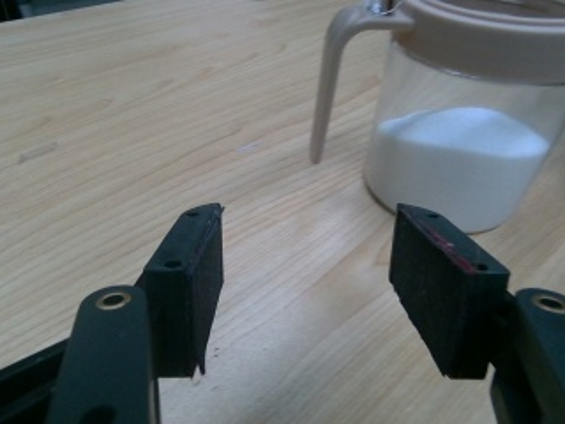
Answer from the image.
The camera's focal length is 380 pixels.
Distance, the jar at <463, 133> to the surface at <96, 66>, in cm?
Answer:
approximately 29.2 centimeters
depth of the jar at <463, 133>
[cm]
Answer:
approximately 15.2 centimeters
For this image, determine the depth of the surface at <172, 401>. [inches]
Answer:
approximately 4.9 inches
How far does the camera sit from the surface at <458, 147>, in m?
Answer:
approximately 0.156 meters
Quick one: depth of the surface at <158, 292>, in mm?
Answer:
approximately 71 millimeters
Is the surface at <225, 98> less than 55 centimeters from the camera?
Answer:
yes
